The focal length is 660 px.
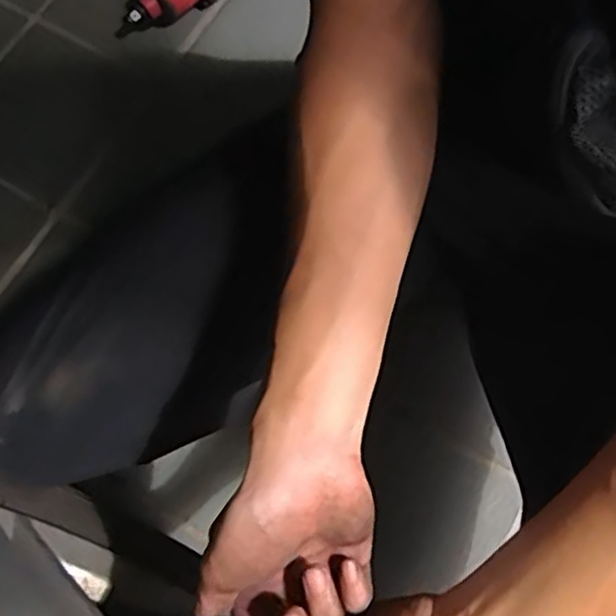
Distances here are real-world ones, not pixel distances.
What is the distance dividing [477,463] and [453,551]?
0.282ft

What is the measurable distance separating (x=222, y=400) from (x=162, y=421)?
0.142ft

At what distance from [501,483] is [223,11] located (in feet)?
2.201

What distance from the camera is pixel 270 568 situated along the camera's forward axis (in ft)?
1.110

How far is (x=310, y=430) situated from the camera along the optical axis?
0.333m

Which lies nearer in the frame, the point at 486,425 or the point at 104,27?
the point at 486,425

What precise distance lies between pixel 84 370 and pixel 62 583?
0.398 ft

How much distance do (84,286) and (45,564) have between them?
0.168 m

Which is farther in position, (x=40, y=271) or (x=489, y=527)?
(x=40, y=271)

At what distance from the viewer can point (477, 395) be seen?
2.282 ft

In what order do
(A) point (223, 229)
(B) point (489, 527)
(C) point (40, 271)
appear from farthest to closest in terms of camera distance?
(C) point (40, 271)
(B) point (489, 527)
(A) point (223, 229)

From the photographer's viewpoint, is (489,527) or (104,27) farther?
(104,27)

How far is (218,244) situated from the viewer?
1.443 feet

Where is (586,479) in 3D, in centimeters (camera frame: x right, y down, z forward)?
(13.6, 8.3, 32.0)

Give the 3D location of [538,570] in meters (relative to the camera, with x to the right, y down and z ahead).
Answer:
(0.107, 0.120, 0.308)

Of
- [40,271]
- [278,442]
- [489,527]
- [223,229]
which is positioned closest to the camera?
[278,442]

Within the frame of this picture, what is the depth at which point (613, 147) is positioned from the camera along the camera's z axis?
24.5cm

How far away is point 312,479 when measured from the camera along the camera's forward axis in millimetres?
333

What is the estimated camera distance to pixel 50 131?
2.717 ft

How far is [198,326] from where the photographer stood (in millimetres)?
445

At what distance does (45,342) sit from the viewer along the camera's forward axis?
441 mm

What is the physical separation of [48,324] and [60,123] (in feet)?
1.565

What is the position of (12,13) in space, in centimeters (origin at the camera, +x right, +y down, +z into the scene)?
(-38.9, -38.9, 87.6)
